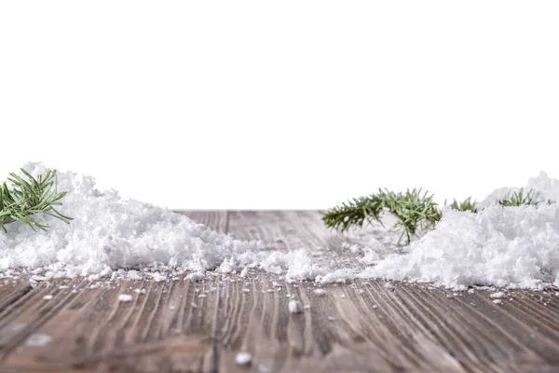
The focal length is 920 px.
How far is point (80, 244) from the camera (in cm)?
76.0
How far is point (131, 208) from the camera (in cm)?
80.4
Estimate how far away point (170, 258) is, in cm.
77.1
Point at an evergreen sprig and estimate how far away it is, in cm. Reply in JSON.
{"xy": [408, 209], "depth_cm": 86.0}
